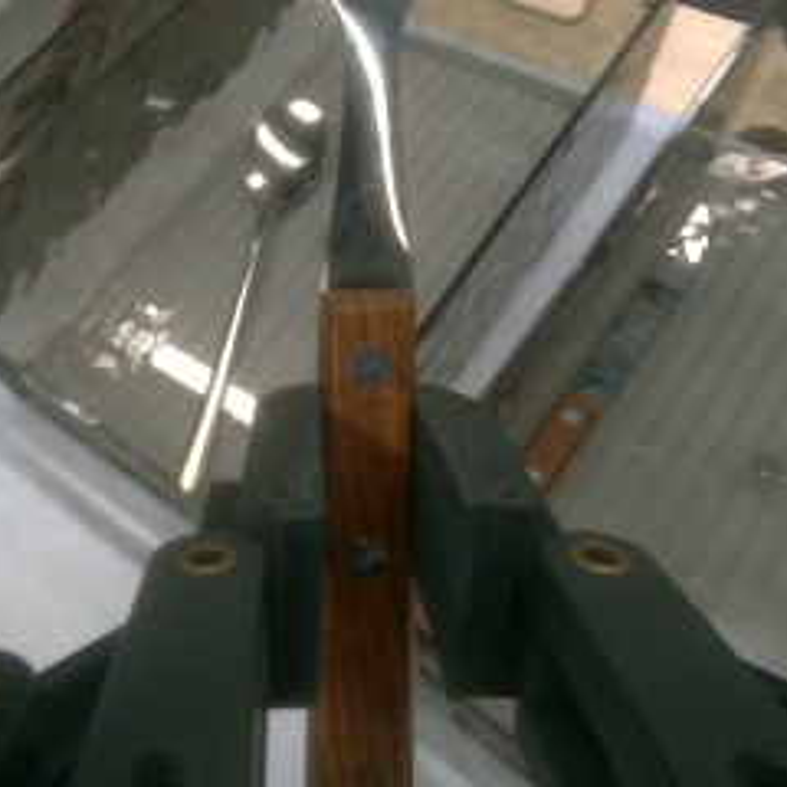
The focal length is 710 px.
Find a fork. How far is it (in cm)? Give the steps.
Location: (362, 427)
Opposite edges: (319, 393), (414, 394)
Size in the image = √((414 − 319)² + (394 − 393)²) = 95 px
Real size ≈ 1.2 cm
Depth = focal length × real size ÷ size in the image = 710 × 1.2 ÷ 95 = 9.0 cm
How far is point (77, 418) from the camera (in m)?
0.197
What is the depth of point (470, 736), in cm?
21.3
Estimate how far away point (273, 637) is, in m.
0.071
